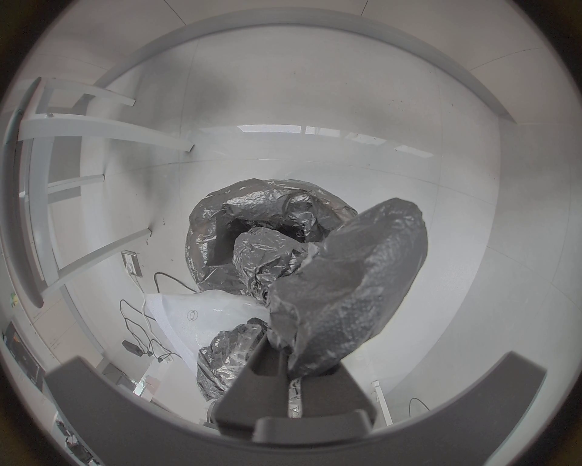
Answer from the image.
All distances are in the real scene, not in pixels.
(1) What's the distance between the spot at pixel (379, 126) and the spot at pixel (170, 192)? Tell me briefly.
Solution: Close to 63.1 cm.
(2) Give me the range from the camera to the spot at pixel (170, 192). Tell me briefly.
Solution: About 39.8 cm from the camera.
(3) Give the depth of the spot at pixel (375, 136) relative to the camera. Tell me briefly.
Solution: Somewhere near 34.5 cm.
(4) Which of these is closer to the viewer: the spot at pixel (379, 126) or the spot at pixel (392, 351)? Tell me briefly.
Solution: The spot at pixel (379, 126).
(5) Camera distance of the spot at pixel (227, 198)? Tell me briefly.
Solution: Looks like 12.9 cm.
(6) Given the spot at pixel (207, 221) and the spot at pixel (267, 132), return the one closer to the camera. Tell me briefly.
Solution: Closer: the spot at pixel (207, 221)
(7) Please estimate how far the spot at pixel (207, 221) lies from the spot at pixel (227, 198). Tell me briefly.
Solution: Somewhere around 2.8 cm.
